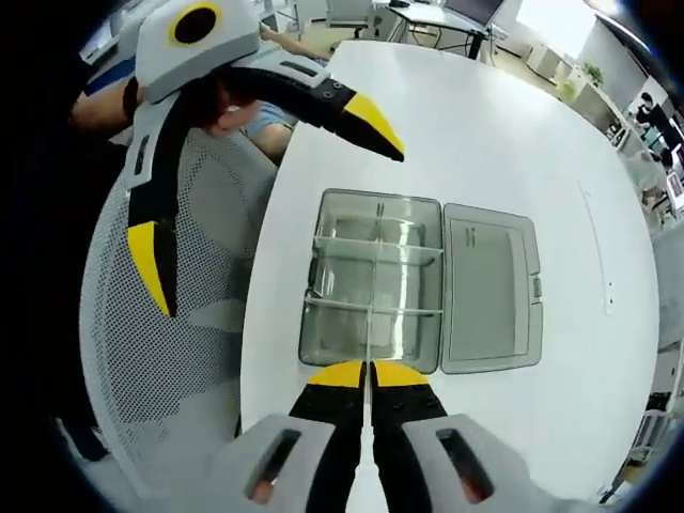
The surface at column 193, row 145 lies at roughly 157 millimetres from the camera.
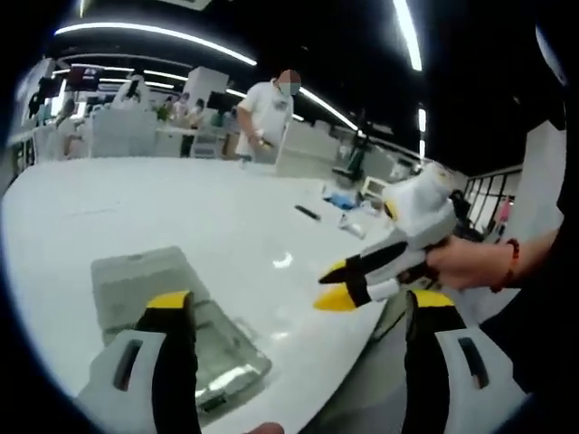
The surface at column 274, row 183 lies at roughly 1022 millimetres from the camera.
